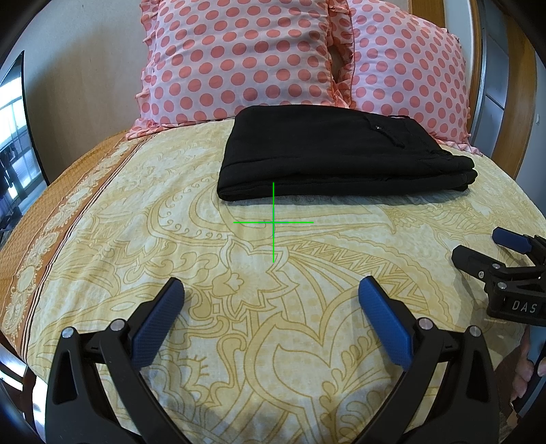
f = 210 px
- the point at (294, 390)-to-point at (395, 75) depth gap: 9.3 inches.
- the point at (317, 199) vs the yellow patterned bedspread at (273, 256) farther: The point at (317, 199).
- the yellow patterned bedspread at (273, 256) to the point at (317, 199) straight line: 2.9 inches.
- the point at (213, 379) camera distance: 3.1 inches.
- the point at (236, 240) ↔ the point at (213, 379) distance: 3.7 inches.
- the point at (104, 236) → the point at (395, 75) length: 22.5 inches.
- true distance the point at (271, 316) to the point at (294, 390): 1.7 inches.
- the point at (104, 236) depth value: 5.8 inches.
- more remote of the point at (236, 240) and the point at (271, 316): The point at (236, 240).
